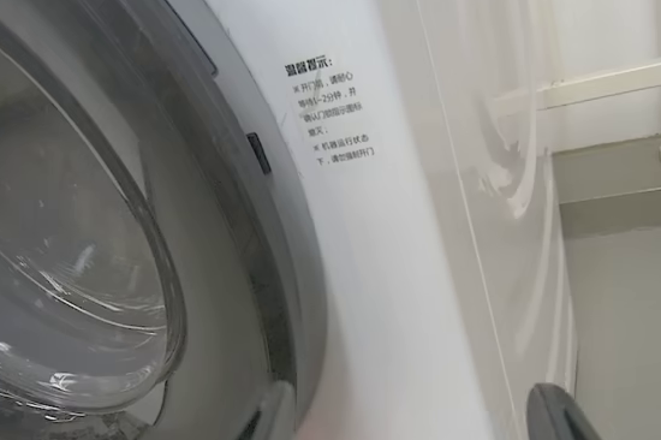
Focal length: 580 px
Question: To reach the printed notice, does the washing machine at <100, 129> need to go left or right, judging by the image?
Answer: right

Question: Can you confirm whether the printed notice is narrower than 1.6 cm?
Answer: no

